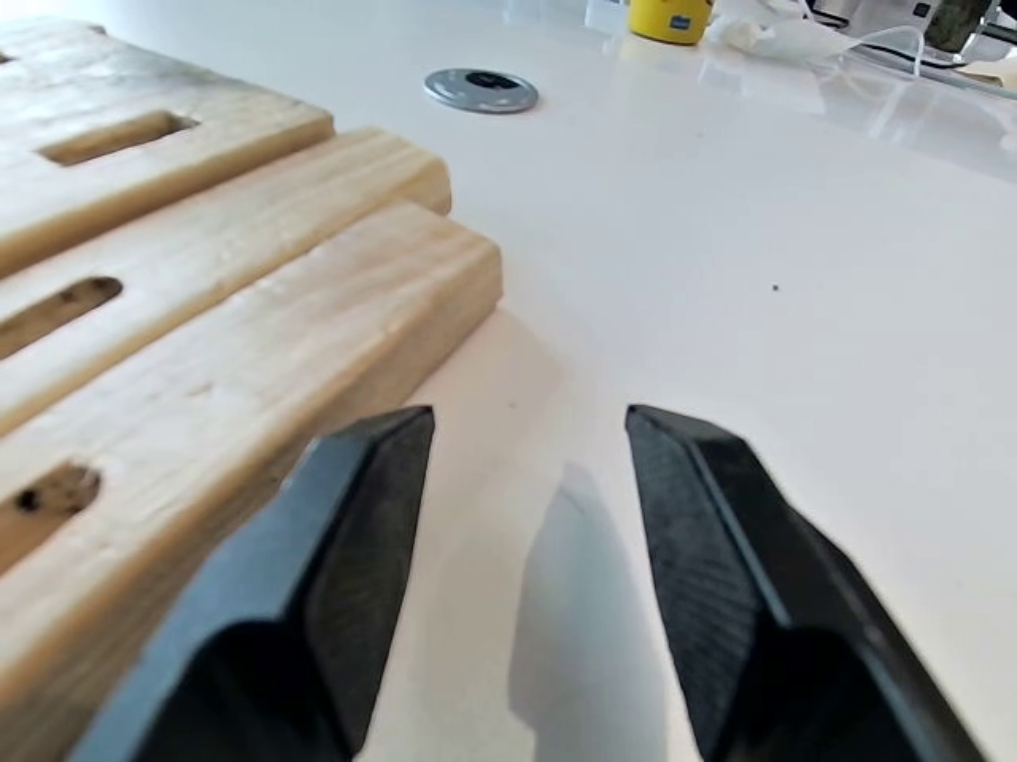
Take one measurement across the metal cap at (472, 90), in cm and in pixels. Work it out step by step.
Real size ≈ 6.0 cm
Opposite edges: (424, 86), (539, 97)
Size in the image = √((539 − 424)² + (97 − 86)²) = 116 px
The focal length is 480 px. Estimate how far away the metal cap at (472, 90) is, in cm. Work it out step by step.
Depth = focal length × real size ÷ size in the image = 480 × 6.0 ÷ 116 = 24.8 cm
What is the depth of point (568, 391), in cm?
12.4
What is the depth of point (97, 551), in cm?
6.4
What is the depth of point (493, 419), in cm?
11.4
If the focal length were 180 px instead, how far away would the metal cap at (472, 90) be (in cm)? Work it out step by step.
Depth = focal length × real size ÷ size in the image = 180 × 6.0 ÷ 116 = 9.3 cm
